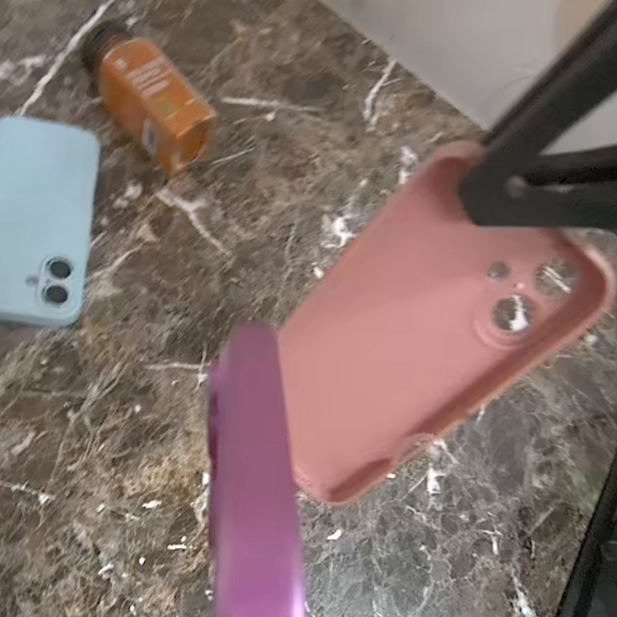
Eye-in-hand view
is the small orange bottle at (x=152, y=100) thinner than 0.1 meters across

Yes.

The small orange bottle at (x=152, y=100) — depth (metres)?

0.407 meters.

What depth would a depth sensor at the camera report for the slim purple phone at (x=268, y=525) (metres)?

0.055 meters.

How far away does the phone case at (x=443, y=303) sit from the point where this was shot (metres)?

0.210 meters.

